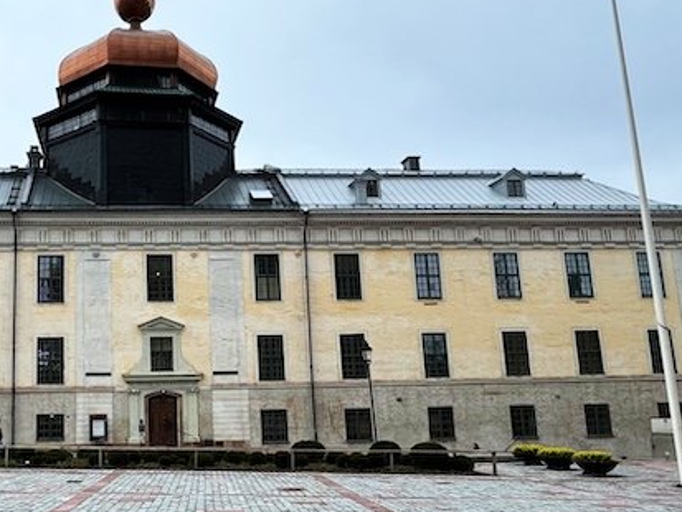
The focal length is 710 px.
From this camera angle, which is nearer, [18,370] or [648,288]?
[18,370]

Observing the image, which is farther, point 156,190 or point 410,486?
point 156,190

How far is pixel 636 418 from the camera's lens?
3510cm

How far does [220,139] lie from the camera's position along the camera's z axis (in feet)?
121

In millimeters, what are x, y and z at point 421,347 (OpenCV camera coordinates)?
(3222, 4161, 33384)

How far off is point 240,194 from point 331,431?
12.1m

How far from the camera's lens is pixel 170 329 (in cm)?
3003

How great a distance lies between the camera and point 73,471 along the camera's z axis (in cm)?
1976

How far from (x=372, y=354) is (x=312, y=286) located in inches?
155

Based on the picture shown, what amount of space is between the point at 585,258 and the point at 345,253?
1113cm

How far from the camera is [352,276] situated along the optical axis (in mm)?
33526

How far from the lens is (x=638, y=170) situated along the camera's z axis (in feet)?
71.7

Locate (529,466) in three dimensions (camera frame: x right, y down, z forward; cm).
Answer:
(632, 759, 2744)

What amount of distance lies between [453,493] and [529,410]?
1789 cm

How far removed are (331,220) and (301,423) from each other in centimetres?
932

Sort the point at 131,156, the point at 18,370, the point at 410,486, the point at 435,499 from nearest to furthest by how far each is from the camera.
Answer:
the point at 435,499
the point at 410,486
the point at 18,370
the point at 131,156

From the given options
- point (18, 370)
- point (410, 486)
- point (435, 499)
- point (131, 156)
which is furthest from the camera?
point (131, 156)

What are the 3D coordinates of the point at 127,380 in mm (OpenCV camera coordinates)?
(-9052, 5306, 28838)

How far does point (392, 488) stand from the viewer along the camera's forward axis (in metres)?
17.8

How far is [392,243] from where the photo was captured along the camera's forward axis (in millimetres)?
34494

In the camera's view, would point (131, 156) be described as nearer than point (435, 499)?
No

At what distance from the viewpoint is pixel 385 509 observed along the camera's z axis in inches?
534

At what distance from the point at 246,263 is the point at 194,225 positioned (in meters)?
2.93
